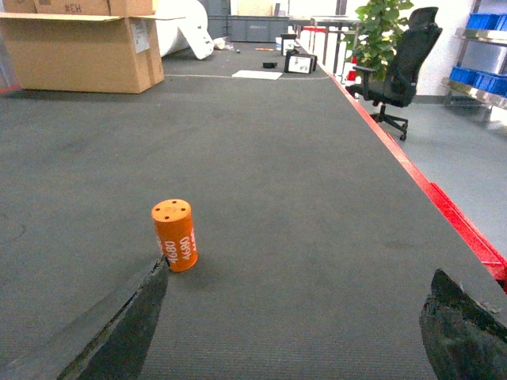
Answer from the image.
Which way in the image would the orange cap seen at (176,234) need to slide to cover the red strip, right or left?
right
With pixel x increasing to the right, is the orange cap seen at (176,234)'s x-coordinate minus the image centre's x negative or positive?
negative
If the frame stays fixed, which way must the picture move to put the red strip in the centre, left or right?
left
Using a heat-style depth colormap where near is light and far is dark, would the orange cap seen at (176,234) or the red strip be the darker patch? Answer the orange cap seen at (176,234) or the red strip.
the red strip
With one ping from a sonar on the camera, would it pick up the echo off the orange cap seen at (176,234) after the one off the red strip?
no
